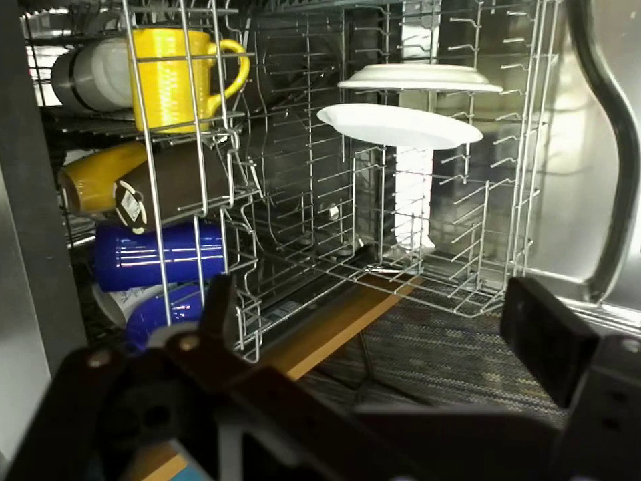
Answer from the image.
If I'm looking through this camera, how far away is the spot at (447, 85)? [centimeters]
Somewhere near 58.8 centimeters.

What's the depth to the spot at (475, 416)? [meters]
About 0.095 meters from the camera.

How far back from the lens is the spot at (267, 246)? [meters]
I'd estimate 1.028 meters.

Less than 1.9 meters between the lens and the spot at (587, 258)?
Yep

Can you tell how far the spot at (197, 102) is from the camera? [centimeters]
Looks like 50.0 centimeters.

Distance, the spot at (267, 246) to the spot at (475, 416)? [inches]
It comes to 37.2 inches.

